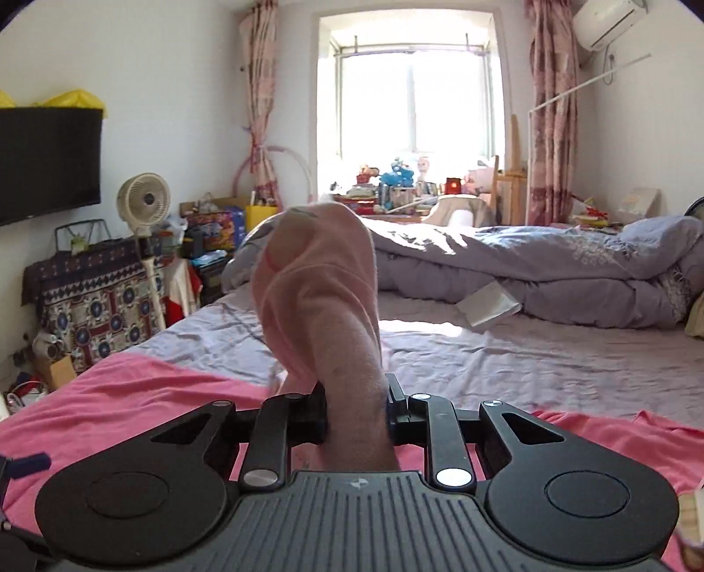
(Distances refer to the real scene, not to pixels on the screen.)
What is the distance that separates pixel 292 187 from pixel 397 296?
188.3cm

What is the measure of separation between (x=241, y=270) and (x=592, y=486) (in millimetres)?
1141

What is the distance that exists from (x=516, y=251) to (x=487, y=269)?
11.3cm

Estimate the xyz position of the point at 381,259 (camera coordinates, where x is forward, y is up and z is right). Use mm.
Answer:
(977, 128, 66)

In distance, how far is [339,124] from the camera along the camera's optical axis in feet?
9.611

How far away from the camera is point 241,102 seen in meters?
2.250

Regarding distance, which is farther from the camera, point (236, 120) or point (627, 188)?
point (236, 120)

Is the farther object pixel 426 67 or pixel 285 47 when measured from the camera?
pixel 426 67

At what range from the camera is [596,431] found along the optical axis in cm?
37.1

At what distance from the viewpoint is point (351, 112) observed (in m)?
2.869

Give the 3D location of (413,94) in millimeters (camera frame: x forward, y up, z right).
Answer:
(2658, 1981, 518)

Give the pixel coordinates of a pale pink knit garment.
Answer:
[326,308]

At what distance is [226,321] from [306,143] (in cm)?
207.2

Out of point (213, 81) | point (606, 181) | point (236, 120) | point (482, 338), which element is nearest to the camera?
point (482, 338)

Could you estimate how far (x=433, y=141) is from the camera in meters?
2.788

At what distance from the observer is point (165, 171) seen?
1782 millimetres

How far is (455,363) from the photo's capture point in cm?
61.7

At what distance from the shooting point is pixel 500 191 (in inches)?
85.80
